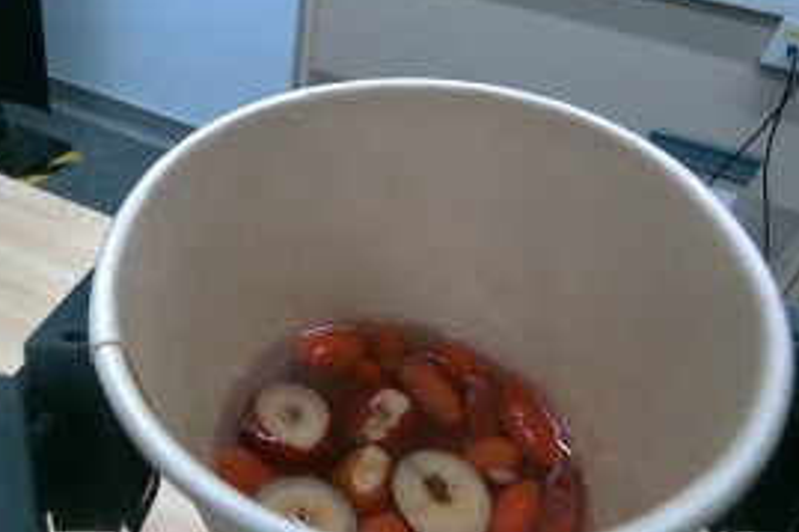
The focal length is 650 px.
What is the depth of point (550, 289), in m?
0.114
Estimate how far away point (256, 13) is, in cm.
152.4
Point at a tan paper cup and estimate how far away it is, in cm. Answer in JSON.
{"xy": [447, 203], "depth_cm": 12.2}
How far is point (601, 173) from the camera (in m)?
0.095
